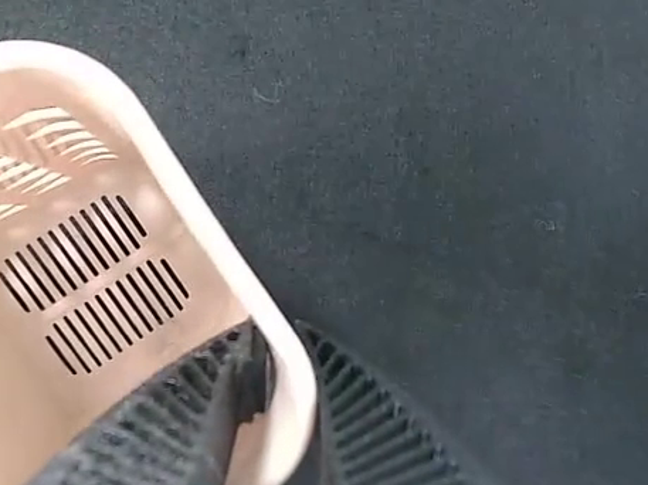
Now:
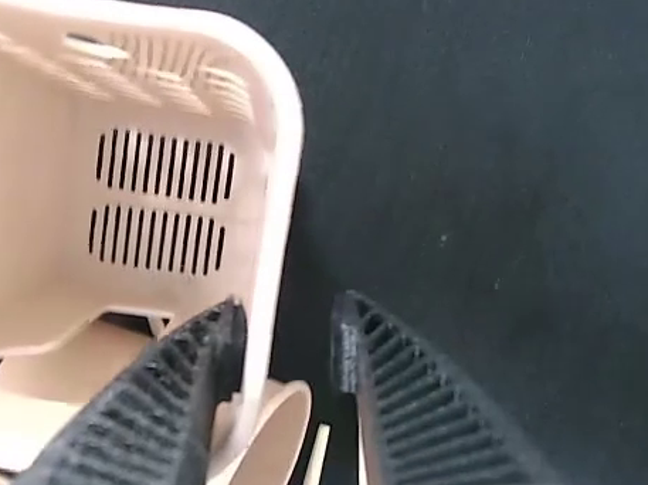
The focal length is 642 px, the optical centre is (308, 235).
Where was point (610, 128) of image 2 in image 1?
[489, 172]
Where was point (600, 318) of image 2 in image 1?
[507, 382]
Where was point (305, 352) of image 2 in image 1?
hidden
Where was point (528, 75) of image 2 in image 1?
[393, 130]
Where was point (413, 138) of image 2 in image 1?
[281, 223]
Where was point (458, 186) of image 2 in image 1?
[337, 267]
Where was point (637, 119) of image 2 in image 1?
[517, 157]
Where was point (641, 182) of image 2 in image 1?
[531, 226]
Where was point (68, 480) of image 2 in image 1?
on the gripper
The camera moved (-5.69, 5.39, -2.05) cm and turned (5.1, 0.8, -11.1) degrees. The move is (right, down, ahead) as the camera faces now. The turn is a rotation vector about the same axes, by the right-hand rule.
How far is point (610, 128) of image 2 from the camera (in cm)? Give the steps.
Same point in image 1: (489, 172)
Lens distortion: small
Without the rotation = (489, 172) rotated by (-5.1, -0.8, 11.1) degrees = (482, 264)
Shift in y = 264 - 128 = 136 px
Pixels from centre = 264 - 235 = 29 px
Depth = (focal length · move down - pixels from centre · move ahead) / shift = (642 · 5.39 - 29 · (-2.05)) / 136 = (3460.38 - (-59.45)) / 136 = 3519.83 / 136 = 25.9 cm
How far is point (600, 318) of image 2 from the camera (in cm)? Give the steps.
Same point in image 1: (507, 382)
Lens distortion: small
Without the rotation = (507, 382) rotated by (-5.1, -0.8, 11.1) degrees = (464, 478)
Shift in y = 478 - 318 = 160 px
Pixels from centre = 478 - 235 = 243 px
Depth = (focal length · move down - pixels from centre · move ahead) / shift = (642 · 5.39 - 243 · (-2.05)) / 160 = (3460.38 - (-498.15)) / 160 = 3958.53 / 160 = 24.7 cm
